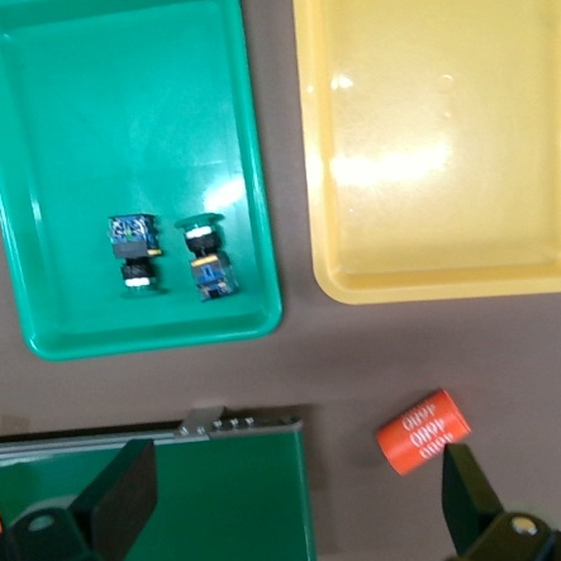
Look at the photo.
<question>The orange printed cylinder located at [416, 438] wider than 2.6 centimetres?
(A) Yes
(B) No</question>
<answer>(A)</answer>
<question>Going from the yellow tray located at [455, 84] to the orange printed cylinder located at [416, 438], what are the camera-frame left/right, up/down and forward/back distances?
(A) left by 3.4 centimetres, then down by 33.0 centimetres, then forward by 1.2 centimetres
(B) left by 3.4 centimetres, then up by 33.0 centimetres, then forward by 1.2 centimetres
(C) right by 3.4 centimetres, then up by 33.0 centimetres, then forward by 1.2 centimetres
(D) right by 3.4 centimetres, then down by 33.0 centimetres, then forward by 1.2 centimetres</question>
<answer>(A)</answer>
